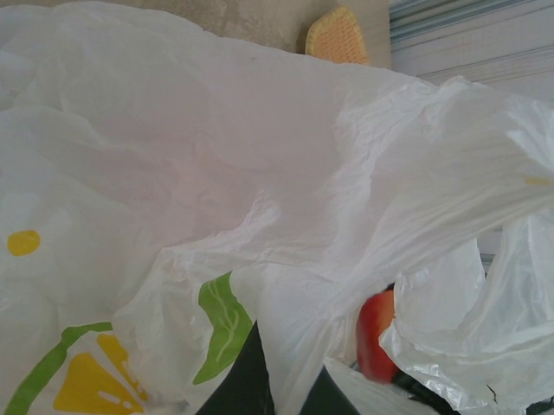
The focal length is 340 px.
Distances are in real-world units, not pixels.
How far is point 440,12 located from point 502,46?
149 millimetres

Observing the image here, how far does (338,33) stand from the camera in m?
0.507

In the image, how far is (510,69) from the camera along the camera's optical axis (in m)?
0.670

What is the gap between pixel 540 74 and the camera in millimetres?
643

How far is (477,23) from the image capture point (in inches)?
27.25

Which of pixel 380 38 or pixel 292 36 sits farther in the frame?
pixel 380 38

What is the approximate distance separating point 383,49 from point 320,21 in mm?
315

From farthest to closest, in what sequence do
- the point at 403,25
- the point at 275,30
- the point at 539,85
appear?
the point at 403,25
the point at 539,85
the point at 275,30

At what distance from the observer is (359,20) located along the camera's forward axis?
1.985ft

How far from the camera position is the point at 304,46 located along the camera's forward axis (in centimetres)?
45.3

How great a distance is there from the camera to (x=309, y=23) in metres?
0.463

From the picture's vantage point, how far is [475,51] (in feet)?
2.300

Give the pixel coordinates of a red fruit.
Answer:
(376, 333)

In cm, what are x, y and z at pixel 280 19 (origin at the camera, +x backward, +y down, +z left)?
(-40.9, -22.7, -0.8)

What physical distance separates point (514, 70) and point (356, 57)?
1.195 ft

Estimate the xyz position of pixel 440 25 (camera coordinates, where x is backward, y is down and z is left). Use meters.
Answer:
(-0.731, -0.394, -0.365)

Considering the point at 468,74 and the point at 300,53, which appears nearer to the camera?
the point at 300,53

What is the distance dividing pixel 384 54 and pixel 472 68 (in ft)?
0.615
